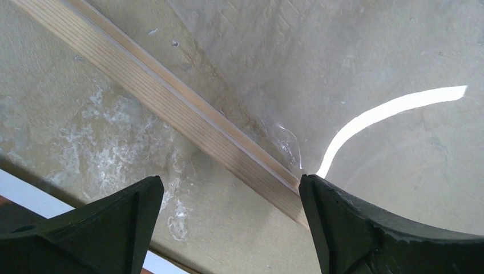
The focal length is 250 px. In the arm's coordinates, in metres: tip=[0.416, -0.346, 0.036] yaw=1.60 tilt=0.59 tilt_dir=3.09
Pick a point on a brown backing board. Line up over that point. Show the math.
Brown backing board: at (69, 17)
Where the gripper would land: (232, 171)
Offset right in the image ≈ -0.074 m
Offset up in the image ≈ 0.087 m
Image right, in the arm's axes = (cos(yaw), sin(yaw)) = (cos(1.60), sin(1.60)) = (-0.029, 1.000)
Image up, in the arm's axes = (-sin(yaw), cos(yaw)) = (-1.000, -0.029)
Move = offset right × image right + offset up × image up = -0.074 × (-0.029, 1.000) + 0.087 × (-1.000, -0.029) = (-0.085, -0.077) m
New position = tip + move = (0.416, -0.346) + (-0.085, -0.077) = (0.331, -0.423) m
Distance to move = √((-0.085)² + (-0.077)²) = 0.115 m
Lined up before moving (within 0.02 m)? 0.115 ≥ 0.02, so no
